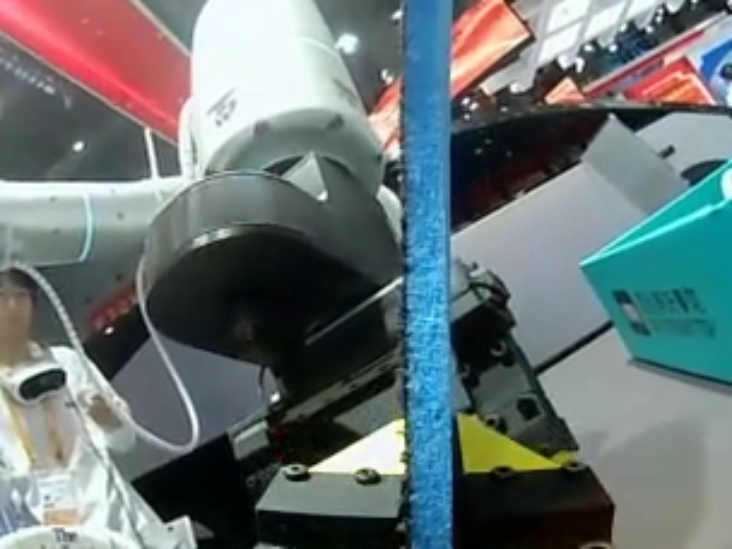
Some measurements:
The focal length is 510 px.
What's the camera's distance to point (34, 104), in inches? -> 209 in
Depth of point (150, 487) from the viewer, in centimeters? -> 255 cm
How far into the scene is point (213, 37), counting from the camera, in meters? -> 0.28 m
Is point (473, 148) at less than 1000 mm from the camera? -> no
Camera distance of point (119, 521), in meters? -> 1.06 m
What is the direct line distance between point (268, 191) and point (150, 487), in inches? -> 117 in
